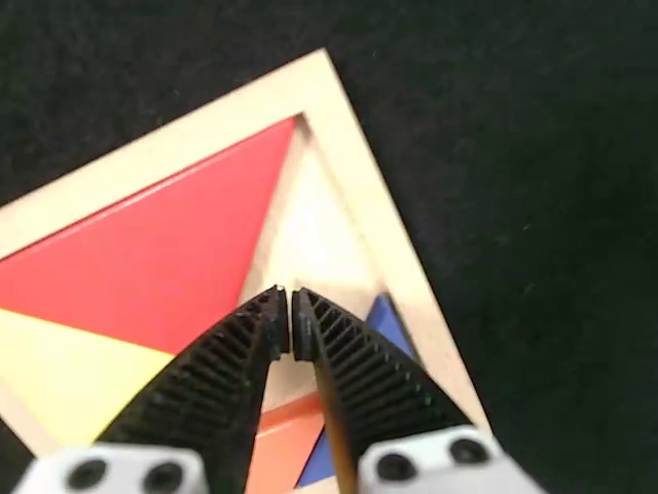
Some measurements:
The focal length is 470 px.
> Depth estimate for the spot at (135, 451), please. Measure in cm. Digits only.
7.6
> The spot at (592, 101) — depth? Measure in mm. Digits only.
121
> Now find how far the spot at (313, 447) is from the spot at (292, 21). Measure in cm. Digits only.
11.6
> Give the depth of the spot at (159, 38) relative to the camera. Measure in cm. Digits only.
10.8
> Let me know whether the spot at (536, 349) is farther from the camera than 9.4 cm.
yes
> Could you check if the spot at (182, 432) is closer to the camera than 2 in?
no
